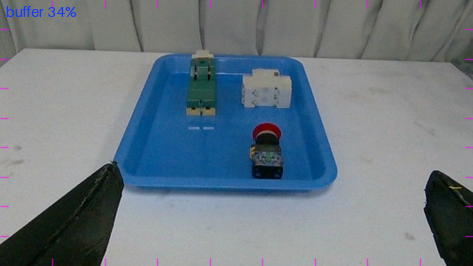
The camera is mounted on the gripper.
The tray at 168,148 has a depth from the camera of 19.7 inches.
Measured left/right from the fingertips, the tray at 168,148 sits 3.7 inches to the left.
